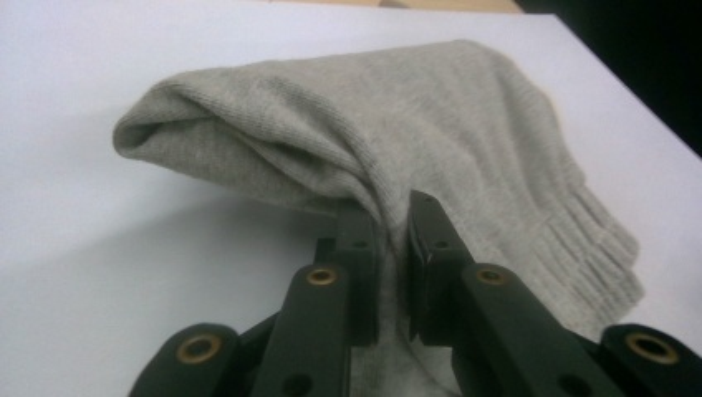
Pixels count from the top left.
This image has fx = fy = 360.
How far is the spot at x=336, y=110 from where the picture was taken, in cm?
Somewhere near 9.5 cm.
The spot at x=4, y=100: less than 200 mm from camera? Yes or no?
yes
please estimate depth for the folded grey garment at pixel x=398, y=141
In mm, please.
129 mm or so.
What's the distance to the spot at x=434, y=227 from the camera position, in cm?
About 8.7 cm.
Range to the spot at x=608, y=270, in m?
It's 0.170 m away.
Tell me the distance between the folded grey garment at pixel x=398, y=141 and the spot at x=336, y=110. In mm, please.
Estimated: 40 mm.
